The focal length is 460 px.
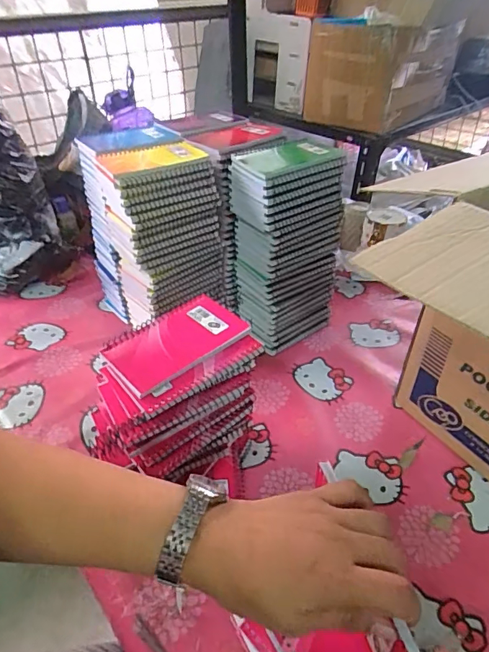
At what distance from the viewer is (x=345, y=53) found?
101.3 cm

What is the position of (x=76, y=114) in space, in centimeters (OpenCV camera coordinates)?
(-36.3, -45.7, 99.6)

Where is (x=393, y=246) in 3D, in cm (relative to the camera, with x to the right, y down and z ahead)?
(13.1, -7.0, 40.5)

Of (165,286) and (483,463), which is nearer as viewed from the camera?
(483,463)

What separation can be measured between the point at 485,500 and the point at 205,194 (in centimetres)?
50.3

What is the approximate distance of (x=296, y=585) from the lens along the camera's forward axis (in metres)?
0.254

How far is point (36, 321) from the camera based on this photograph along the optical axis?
2.593ft

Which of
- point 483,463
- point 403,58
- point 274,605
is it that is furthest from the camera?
point 403,58

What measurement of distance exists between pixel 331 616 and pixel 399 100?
1.089 meters

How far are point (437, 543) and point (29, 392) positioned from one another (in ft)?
1.807

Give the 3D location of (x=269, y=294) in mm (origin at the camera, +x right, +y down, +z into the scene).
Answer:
(36, -46, 665)

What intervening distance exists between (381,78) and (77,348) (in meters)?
0.824

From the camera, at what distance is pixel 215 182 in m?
0.625

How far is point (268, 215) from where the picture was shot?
1.919ft

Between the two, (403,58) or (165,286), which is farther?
(403,58)

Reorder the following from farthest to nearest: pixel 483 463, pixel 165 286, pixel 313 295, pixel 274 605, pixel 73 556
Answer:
pixel 313 295 > pixel 165 286 > pixel 483 463 > pixel 73 556 > pixel 274 605

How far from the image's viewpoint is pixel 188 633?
1.362 feet

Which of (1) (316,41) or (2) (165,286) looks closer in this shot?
(2) (165,286)

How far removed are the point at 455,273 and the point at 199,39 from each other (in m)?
1.119

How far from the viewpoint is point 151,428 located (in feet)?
1.355

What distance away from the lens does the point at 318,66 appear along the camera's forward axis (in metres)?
1.075

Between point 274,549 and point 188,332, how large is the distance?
24.8cm

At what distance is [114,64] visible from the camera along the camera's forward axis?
1.116m
